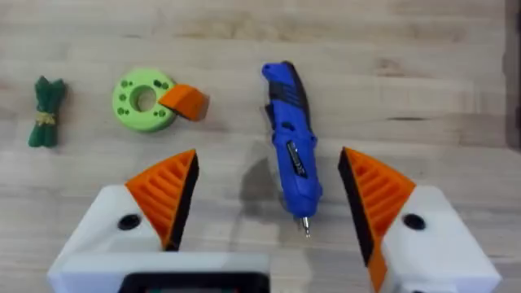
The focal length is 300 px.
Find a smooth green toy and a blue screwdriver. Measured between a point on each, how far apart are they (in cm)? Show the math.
Smooth green toy: pixel (151, 120), depth: about 39.8 cm
Blue screwdriver: pixel (294, 138), depth: about 36.3 cm
Offset across the image: about 19.0 cm
Depth offset = 39.8 - 36.3 = 3.5 cm
Distance = sqrt(offset across the image^2 + depth offset^2) = sqrt(19.0^2 + 3.5^2) = 19.3 cm
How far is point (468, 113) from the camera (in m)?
0.395
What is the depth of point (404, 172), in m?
0.392
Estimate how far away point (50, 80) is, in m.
0.437
